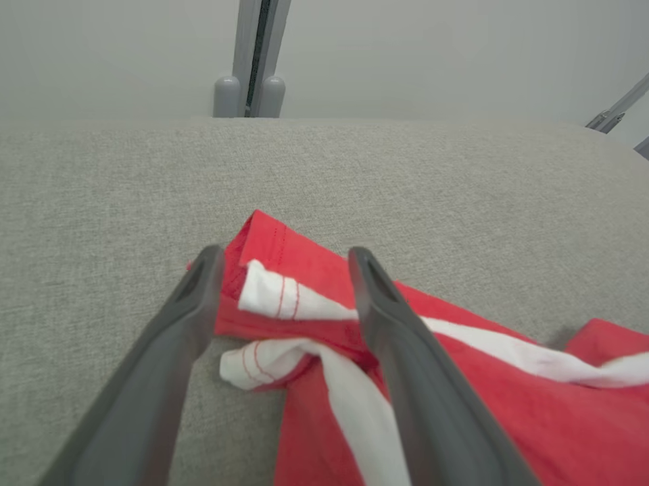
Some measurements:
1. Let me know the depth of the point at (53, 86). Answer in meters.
0.392 meters
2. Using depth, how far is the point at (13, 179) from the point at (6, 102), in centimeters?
35.9 centimeters
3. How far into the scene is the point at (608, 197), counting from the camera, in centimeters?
32.8 centimeters
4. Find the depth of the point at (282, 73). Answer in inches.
20.6 inches
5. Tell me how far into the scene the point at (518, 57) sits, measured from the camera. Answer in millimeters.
673 millimeters
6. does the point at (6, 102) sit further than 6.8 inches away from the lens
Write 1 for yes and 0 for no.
1
